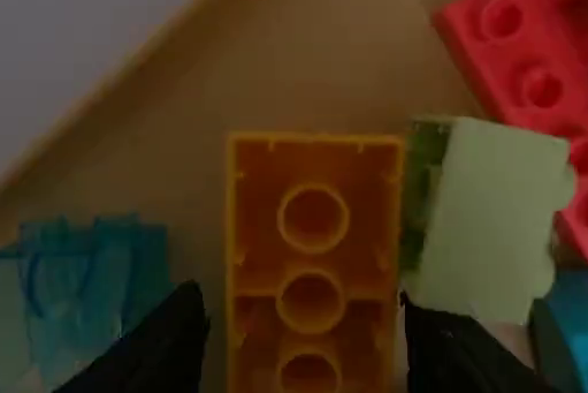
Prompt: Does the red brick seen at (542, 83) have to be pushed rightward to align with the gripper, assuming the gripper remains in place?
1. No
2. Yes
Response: 1

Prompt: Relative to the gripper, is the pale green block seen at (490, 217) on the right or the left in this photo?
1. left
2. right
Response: 2

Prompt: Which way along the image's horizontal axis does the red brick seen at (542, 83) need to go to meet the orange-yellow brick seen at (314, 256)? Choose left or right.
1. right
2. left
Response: 2

